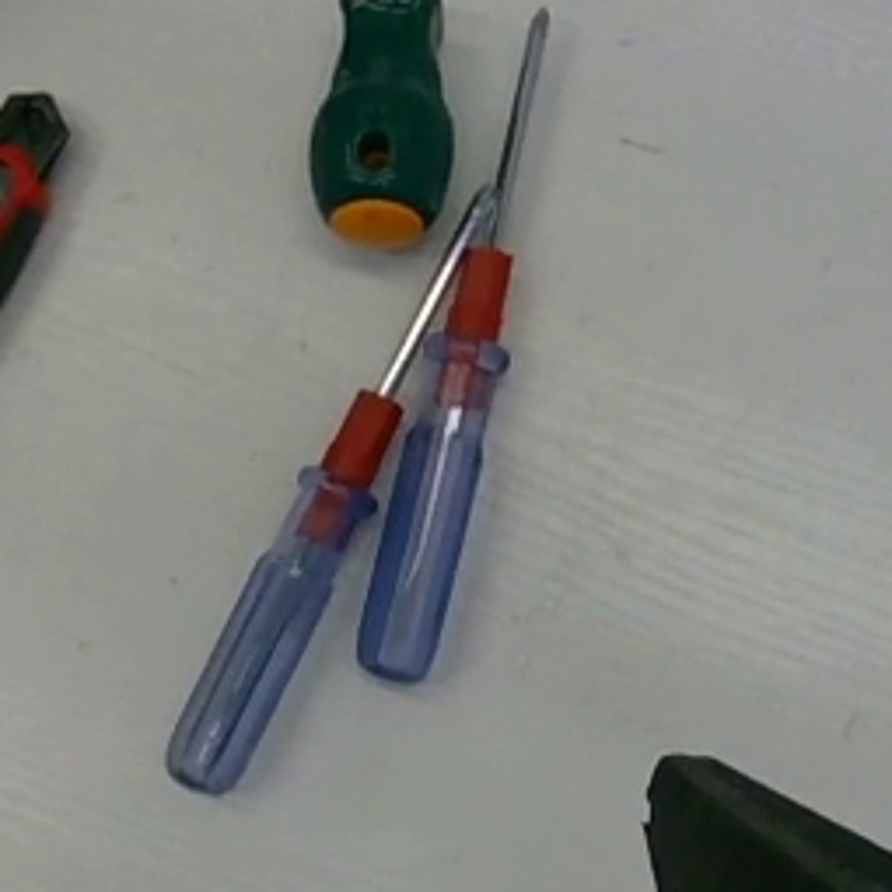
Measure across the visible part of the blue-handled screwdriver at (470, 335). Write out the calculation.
Physical size ~ 16.5 cm
Opposite edges: (390, 680), (545, 12)
Apparent size = sqrt((545 - 390)**2 + (680 - 12)**2) = 686 px
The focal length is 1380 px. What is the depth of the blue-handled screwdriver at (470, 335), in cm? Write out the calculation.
Depth = focal length * physical size / apparent size = 1380 * 16.5 / 686 = 33.2 cm
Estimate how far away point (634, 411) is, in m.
0.323
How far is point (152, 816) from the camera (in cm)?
33.7
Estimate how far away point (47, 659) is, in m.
0.345
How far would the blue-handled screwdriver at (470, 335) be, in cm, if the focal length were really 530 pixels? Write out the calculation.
Depth = focal length * physical size / apparent size = 530 * 16.5 / 686 = 12.7 cm
